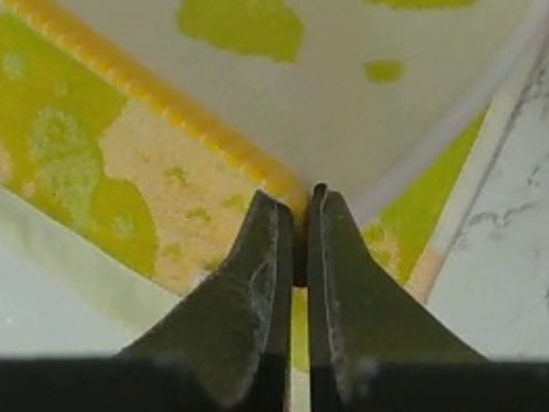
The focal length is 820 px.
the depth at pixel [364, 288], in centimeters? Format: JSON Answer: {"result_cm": 10.0}
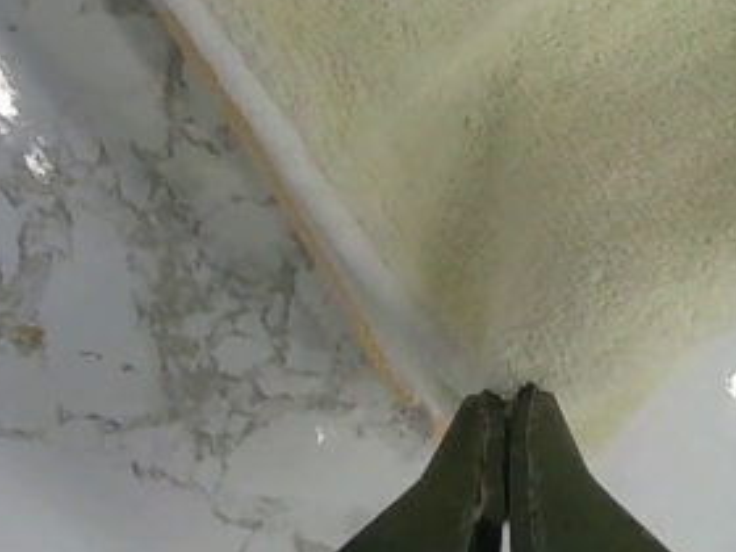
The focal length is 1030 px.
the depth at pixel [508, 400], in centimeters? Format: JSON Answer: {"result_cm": 14.2}
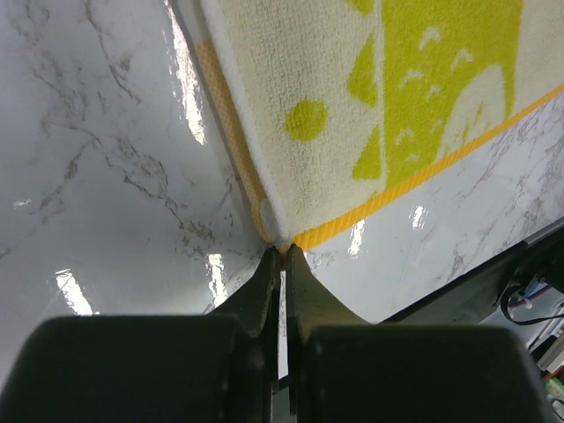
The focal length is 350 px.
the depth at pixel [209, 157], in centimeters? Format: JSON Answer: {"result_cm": 11.1}
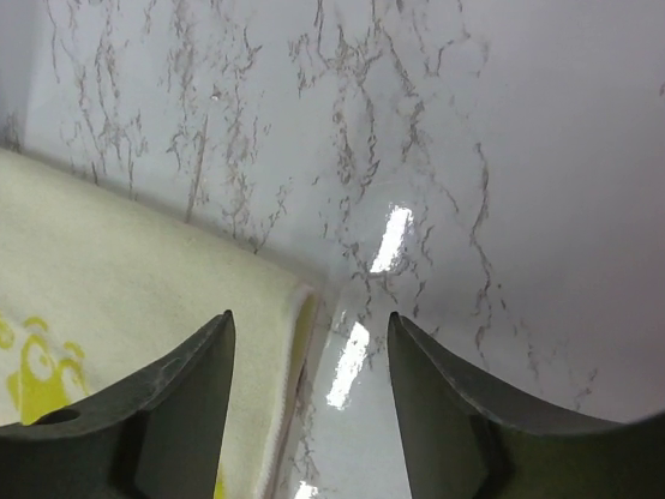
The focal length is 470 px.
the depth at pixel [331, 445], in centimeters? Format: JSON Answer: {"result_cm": 17.8}
